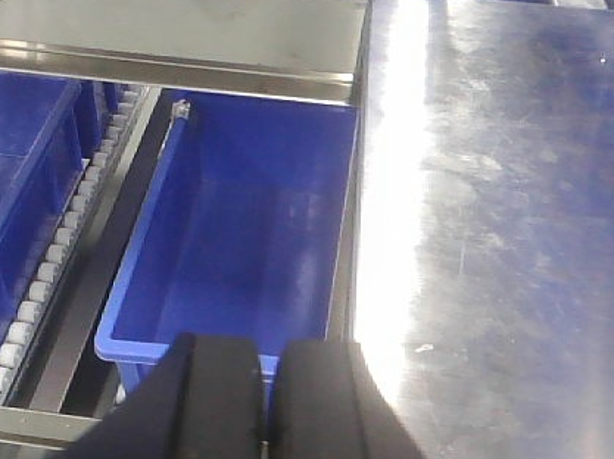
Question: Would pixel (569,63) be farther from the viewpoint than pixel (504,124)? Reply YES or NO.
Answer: YES

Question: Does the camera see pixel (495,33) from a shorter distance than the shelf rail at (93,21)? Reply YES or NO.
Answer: YES

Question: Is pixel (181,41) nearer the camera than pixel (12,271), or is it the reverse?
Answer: pixel (181,41)

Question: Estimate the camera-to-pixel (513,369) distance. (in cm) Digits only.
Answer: 25.4

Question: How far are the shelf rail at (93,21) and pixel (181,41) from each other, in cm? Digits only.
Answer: 7.0

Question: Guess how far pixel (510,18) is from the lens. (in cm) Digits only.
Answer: 48.7

